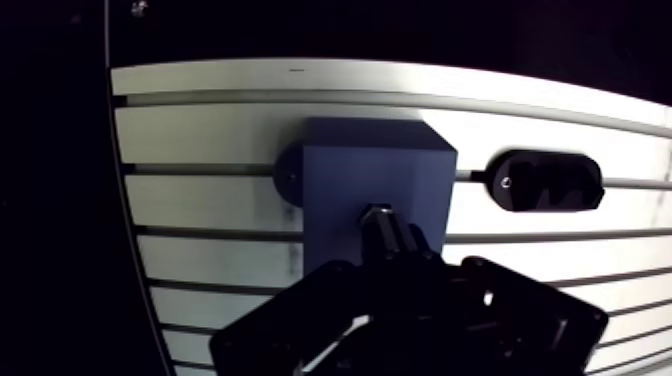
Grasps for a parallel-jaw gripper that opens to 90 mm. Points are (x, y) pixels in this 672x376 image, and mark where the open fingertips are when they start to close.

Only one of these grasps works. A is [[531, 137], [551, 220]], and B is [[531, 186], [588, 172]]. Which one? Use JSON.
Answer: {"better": "A", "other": "too_narrow"}

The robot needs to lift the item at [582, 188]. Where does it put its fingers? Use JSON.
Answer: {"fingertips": [[546, 136], [554, 218]]}

